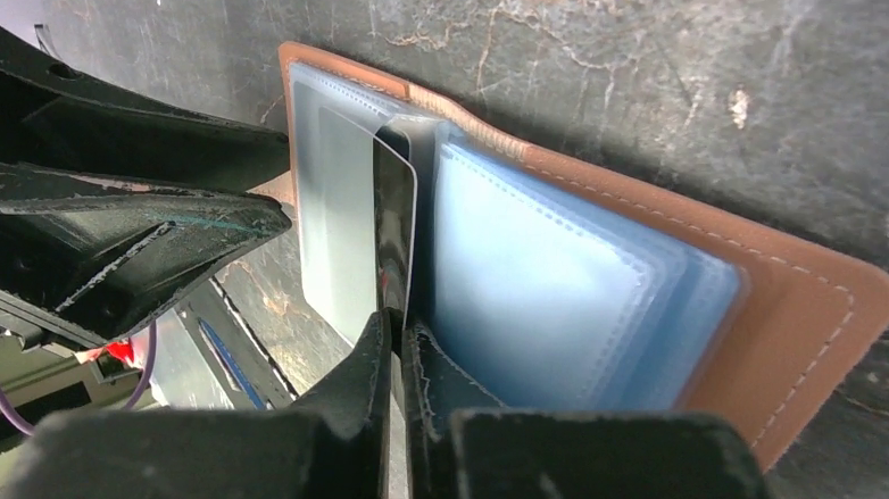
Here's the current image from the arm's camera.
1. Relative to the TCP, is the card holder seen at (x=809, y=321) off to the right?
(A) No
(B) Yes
B
